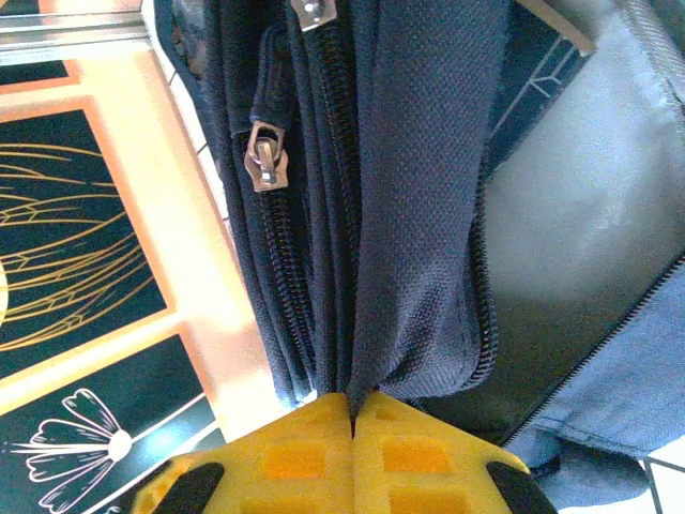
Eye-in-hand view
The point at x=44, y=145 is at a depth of 22.2 in.
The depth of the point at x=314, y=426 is 3.0 in.
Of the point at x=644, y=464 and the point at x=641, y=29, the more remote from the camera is the point at x=644, y=464.
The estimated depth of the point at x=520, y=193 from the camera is 8.5 in.
